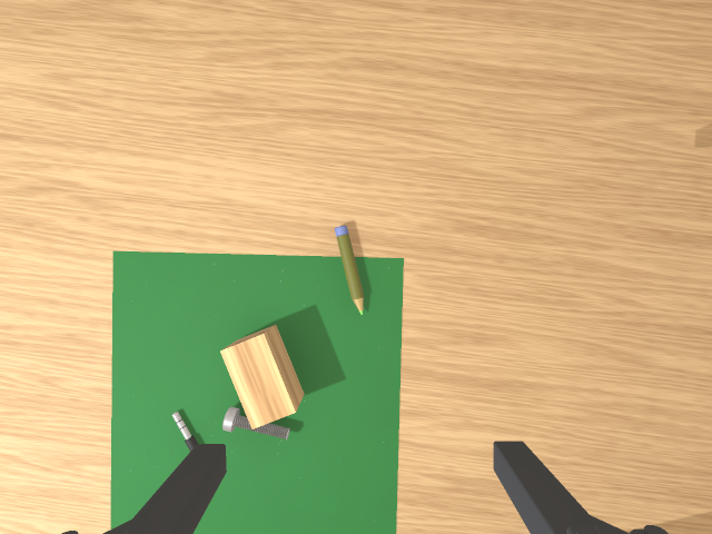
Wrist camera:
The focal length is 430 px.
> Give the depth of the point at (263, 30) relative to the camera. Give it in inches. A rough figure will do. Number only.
17
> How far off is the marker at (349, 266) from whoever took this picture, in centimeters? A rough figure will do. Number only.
42
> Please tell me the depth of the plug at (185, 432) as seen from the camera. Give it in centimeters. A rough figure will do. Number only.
43
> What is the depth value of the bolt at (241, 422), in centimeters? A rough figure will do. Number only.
42
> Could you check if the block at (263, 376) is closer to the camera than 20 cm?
nope
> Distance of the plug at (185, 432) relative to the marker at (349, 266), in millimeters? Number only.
237
